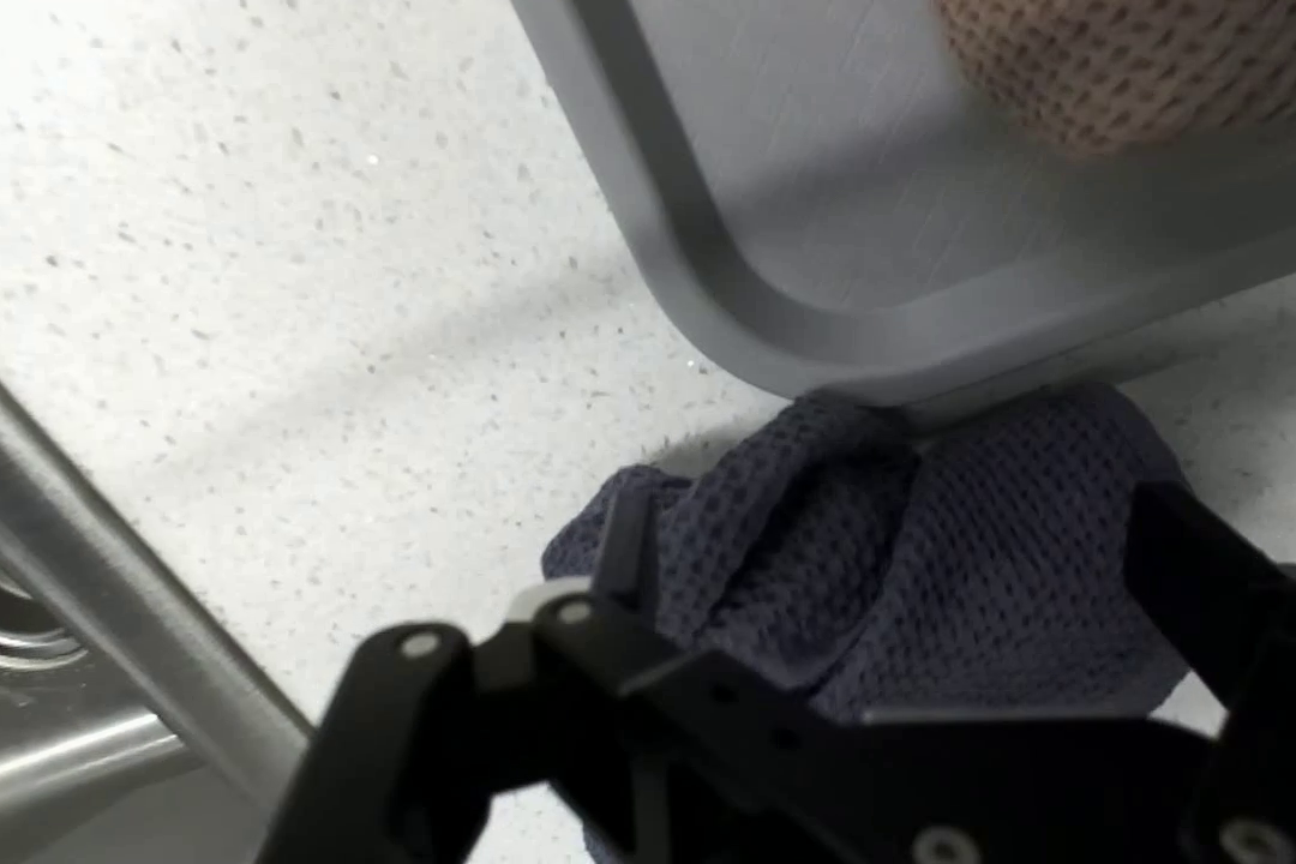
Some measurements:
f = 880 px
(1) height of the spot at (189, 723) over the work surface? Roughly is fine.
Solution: ~0 centimeters
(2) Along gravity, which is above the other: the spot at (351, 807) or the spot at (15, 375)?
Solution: the spot at (351, 807)
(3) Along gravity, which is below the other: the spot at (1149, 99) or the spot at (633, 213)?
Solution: the spot at (633, 213)
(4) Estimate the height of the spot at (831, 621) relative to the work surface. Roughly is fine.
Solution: ~6 centimeters
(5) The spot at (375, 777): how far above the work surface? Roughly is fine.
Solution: ~15 centimeters
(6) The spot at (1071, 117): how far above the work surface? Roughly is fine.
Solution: ~6 centimeters
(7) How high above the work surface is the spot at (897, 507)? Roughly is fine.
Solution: ~5 centimeters
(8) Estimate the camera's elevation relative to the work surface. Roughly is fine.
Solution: ~21 centimeters
